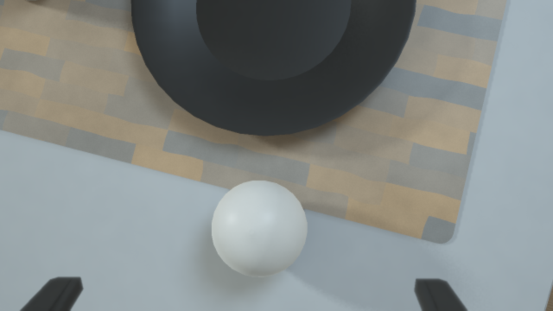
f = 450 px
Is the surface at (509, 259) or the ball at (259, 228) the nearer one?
The ball at (259, 228).
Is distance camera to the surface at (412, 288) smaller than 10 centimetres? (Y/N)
N.
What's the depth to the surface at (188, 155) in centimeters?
Approx. 36.0 centimetres.
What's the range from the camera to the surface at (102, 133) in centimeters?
Approx. 37.0 centimetres.
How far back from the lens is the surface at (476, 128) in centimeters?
Approx. 33.7 centimetres.
